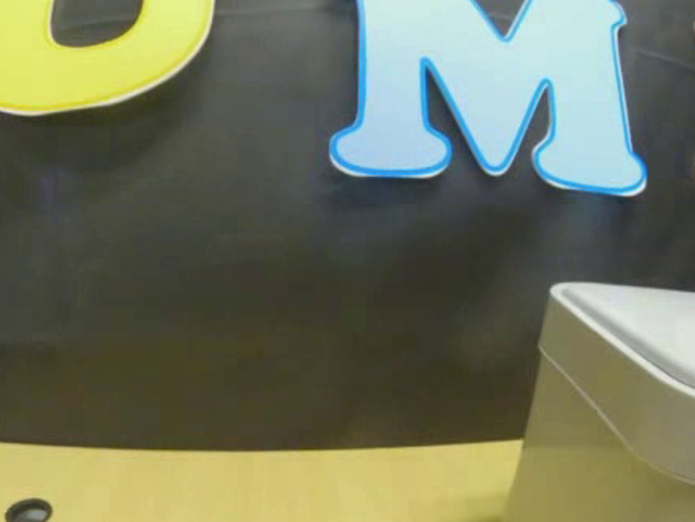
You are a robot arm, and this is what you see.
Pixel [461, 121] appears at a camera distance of 53.6 centimetres.
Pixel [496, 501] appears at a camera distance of 50.5 centimetres.
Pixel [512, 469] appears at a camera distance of 57.6 centimetres.
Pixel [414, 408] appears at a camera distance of 61.0 centimetres.
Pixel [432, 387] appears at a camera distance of 60.6 centimetres.
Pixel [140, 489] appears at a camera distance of 48.3 centimetres.
